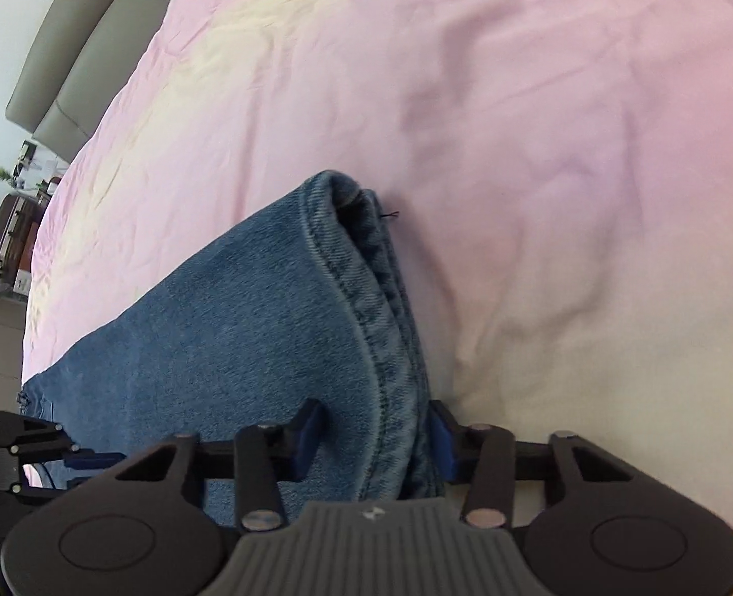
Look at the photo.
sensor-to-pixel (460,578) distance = 0.04 m.
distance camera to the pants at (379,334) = 0.13 m.
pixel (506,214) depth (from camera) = 0.14 m.
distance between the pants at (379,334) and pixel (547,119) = 0.12 m.
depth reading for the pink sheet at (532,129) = 0.14 m.
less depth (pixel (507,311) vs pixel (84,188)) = Pixel (507,311).
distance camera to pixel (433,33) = 0.18 m.
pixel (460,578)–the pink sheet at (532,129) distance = 0.16 m.
